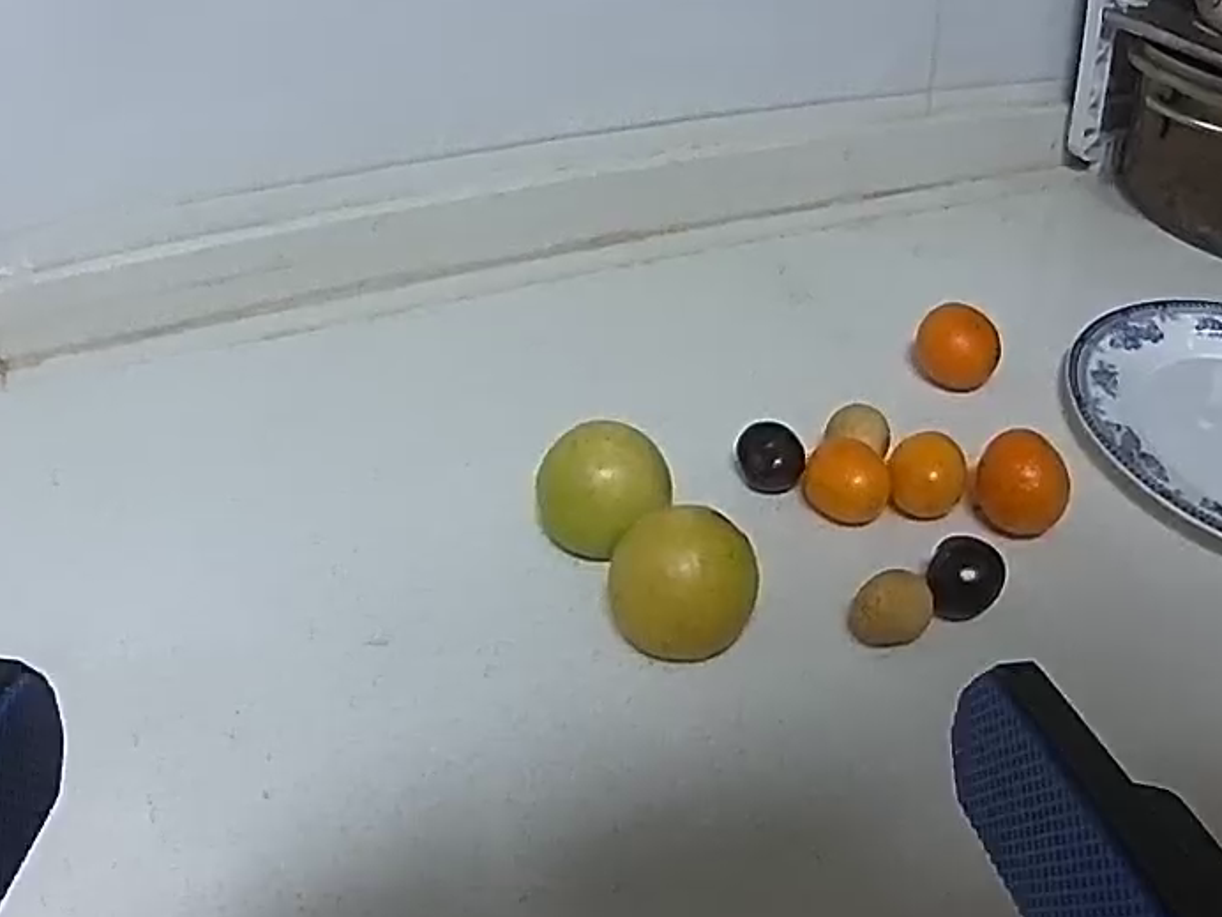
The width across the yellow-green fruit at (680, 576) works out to 0.05 m.
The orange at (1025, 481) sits 0.37 m from the camera.
